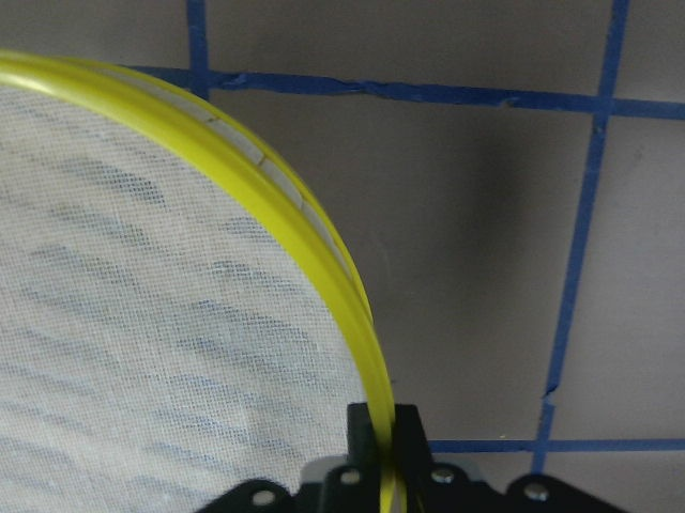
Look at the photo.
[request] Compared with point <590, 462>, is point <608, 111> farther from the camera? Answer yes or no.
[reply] no
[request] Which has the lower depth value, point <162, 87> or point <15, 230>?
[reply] Point <162, 87>, I think.
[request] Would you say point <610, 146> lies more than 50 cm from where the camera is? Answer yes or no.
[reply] no
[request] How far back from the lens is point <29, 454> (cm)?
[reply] Approximately 17.4 cm.
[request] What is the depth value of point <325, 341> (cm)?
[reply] I'd estimate 15.4 cm.
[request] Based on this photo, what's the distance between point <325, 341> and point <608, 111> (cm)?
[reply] approx 24.5 cm
